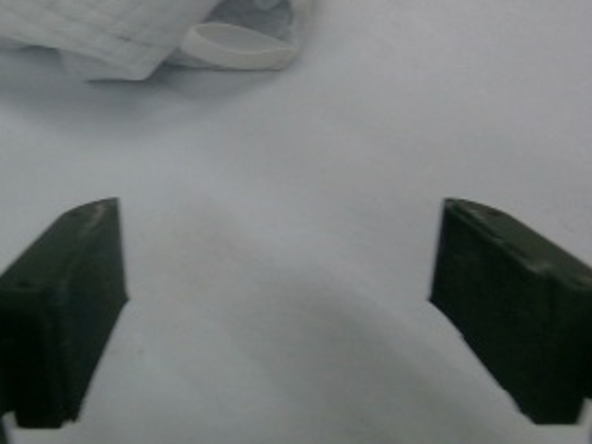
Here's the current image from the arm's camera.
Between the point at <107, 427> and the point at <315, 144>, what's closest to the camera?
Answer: point at <107, 427>
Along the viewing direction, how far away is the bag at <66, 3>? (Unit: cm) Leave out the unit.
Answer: 14.6
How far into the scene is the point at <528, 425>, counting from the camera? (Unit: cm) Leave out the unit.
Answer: 12.6
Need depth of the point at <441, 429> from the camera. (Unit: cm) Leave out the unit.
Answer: 12.4
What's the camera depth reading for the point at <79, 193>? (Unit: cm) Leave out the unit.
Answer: 15.4
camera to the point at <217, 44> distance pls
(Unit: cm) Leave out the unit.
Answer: 17.3
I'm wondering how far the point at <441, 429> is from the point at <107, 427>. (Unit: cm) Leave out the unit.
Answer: 8.6
